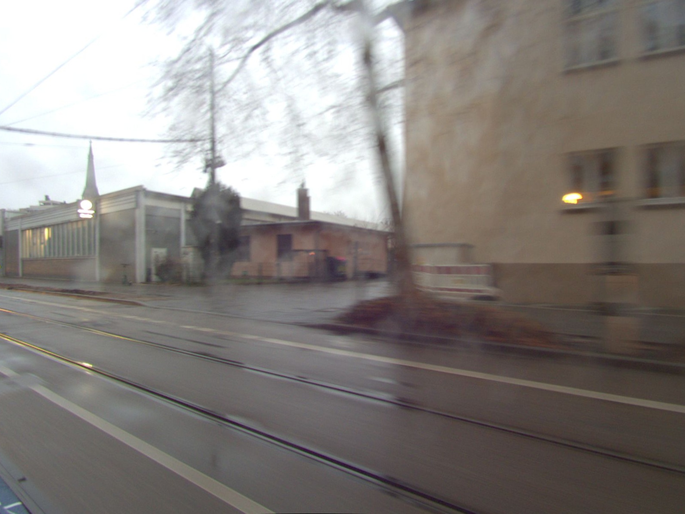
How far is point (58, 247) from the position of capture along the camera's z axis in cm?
3411

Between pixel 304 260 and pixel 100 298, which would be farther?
pixel 304 260

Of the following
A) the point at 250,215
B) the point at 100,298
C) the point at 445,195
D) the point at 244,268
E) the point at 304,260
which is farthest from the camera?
the point at 250,215

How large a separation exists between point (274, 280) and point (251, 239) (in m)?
4.59

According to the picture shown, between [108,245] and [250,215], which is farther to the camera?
[250,215]

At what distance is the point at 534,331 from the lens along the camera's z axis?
726cm

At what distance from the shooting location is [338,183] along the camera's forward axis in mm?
12156

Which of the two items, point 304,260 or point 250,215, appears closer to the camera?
point 304,260

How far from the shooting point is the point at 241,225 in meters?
23.6

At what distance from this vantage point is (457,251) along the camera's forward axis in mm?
16515

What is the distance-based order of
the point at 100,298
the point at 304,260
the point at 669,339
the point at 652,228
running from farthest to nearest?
the point at 304,260, the point at 100,298, the point at 652,228, the point at 669,339

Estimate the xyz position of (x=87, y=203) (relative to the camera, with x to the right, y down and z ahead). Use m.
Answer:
(-17.52, -3.55, 28.28)

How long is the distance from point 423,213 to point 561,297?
1022cm

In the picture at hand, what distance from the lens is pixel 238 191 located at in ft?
77.2

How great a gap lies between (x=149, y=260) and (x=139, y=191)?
4.18m

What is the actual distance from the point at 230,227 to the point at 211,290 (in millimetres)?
4889

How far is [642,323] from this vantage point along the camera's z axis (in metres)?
11.4

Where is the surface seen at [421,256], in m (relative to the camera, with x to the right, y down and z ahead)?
(3.10, -0.03, 17.12)

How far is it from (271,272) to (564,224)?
17156mm

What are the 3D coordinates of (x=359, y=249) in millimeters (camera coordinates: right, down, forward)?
(1145, -556, 30305)

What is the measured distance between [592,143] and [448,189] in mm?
9470

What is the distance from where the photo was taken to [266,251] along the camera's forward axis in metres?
25.8

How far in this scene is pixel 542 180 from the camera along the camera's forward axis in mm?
12403
